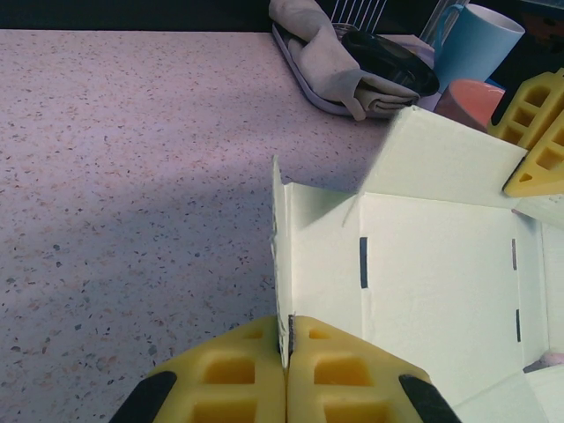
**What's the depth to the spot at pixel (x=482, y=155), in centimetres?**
about 16.1 cm

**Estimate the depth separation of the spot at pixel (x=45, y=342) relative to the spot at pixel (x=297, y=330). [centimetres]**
about 8.3 cm

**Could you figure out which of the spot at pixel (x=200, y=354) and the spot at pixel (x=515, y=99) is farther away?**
the spot at pixel (x=515, y=99)

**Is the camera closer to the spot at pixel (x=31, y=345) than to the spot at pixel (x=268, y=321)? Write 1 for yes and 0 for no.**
0

